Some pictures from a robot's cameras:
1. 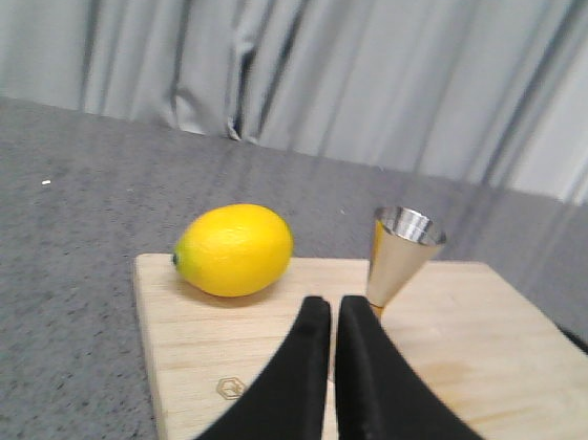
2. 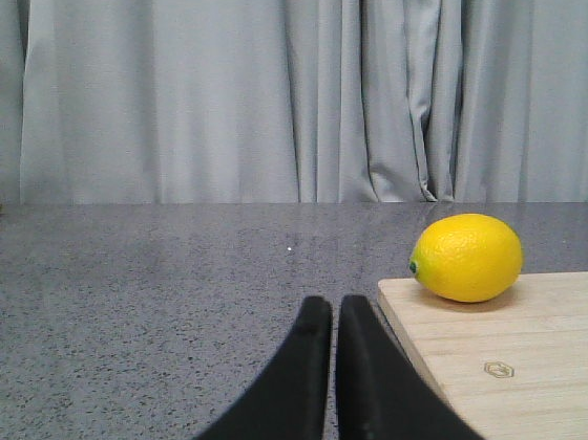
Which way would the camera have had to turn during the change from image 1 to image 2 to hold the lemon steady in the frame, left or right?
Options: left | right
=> right
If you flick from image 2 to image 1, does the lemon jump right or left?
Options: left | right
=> left
